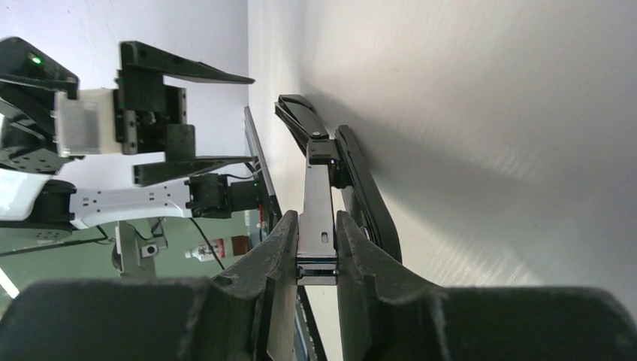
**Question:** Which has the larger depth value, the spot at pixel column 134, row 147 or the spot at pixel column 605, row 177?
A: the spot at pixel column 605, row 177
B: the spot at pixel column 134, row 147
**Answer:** B

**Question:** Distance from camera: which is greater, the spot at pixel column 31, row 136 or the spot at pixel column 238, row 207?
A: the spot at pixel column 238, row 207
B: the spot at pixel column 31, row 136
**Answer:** A

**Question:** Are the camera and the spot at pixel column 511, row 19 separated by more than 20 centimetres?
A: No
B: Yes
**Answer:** A

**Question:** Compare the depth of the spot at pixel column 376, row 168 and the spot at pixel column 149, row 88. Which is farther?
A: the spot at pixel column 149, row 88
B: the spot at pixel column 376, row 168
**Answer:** A

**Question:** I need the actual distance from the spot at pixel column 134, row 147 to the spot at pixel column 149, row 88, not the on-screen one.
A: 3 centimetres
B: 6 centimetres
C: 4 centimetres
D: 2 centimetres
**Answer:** B

